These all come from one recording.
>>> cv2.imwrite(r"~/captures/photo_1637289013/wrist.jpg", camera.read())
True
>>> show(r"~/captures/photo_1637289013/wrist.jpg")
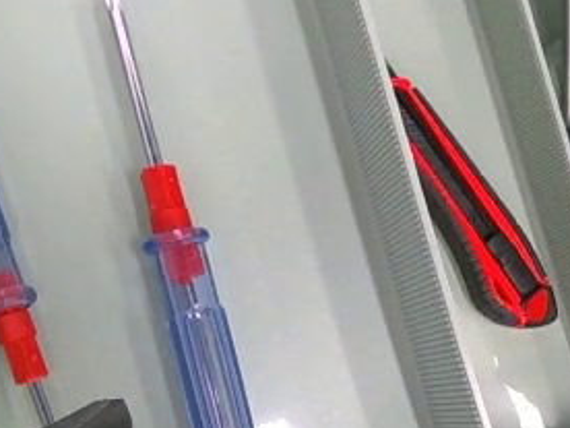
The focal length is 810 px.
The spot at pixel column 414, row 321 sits 30.8cm from the camera.
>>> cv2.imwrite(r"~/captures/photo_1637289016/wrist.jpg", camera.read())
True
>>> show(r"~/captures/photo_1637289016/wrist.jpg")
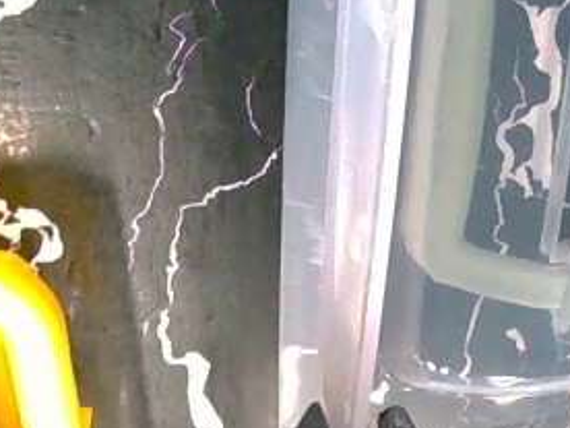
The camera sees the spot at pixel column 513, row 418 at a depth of 27.7cm.
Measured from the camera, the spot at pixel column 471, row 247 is 25.6cm away.
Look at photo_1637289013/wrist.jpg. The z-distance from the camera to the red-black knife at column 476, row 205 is 39.6cm.
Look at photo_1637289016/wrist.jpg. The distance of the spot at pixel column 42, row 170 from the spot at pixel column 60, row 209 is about 1.2cm.
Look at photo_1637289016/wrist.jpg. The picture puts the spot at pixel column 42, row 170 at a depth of 23.5cm.
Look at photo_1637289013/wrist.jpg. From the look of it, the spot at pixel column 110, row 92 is 31.2cm from the camera.
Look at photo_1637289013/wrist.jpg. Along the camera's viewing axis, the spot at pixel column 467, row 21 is 43.8cm out.
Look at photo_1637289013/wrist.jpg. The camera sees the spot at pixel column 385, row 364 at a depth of 31.2cm.
